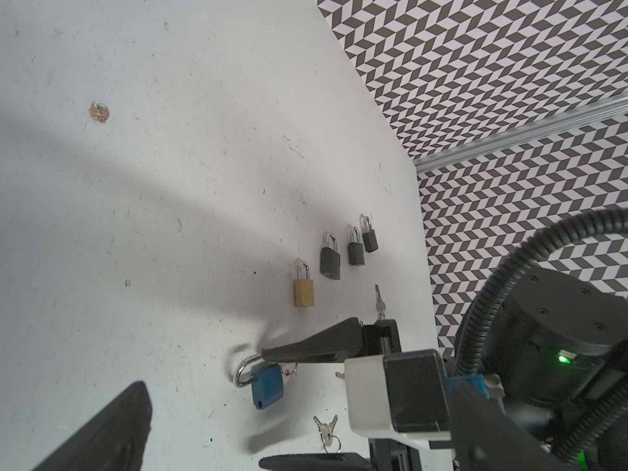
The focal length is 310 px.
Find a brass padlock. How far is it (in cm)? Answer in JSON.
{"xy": [304, 299], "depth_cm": 29.8}
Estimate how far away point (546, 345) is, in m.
0.159
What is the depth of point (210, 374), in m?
0.203
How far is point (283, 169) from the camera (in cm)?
32.7
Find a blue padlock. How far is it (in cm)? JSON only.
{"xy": [267, 385], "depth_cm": 23.4}
